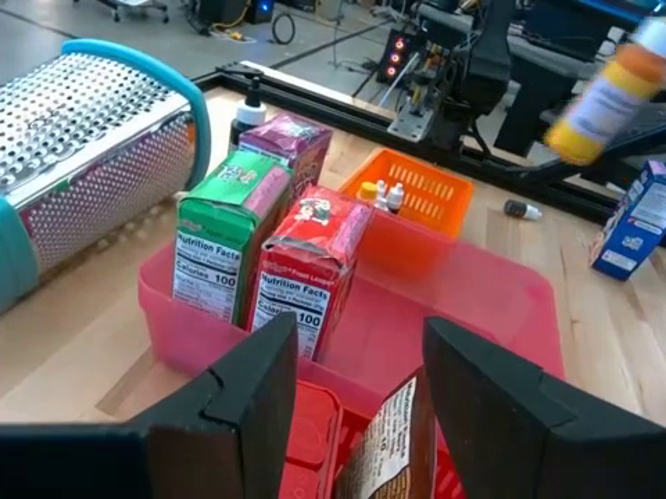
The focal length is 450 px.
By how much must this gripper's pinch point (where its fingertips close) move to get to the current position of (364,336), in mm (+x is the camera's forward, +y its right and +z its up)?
(240, 17, -47)

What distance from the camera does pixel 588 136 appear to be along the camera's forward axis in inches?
12.14

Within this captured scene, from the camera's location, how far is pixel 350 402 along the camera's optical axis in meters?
0.225

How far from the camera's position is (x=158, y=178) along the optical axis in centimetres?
35.6

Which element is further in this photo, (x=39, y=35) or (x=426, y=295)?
(x=39, y=35)

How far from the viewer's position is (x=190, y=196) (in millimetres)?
216

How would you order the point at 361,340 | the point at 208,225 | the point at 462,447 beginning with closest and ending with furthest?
the point at 462,447 < the point at 208,225 < the point at 361,340

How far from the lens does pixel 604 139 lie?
1.014ft

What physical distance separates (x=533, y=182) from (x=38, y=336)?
0.629 metres

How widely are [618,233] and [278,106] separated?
0.494 metres

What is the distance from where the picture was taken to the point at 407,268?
39.1 cm

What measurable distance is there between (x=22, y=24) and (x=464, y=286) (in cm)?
398.5

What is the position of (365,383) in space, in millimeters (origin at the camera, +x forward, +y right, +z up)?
(311, 22, -93)

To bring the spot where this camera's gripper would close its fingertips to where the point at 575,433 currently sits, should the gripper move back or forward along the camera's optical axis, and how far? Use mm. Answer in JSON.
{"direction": "back", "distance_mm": 53}

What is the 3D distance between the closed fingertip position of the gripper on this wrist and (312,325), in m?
0.119

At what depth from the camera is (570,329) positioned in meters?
0.425

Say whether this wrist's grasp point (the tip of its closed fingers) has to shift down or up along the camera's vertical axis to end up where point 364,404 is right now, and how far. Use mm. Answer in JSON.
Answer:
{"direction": "down", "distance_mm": 57}

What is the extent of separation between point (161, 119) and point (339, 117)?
0.389 meters

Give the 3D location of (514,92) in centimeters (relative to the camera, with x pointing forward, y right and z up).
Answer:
(95.6, 38.0, 33.2)

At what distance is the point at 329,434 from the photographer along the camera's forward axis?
0.592 ft

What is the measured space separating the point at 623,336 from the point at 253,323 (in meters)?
0.383

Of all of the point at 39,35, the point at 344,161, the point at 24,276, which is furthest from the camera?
the point at 39,35

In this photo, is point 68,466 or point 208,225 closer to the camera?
point 68,466

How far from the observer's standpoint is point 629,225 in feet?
1.642

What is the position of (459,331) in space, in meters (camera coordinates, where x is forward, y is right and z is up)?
(0.095, 0.027, -0.017)

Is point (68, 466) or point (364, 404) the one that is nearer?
point (68, 466)

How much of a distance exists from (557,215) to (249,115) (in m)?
0.455
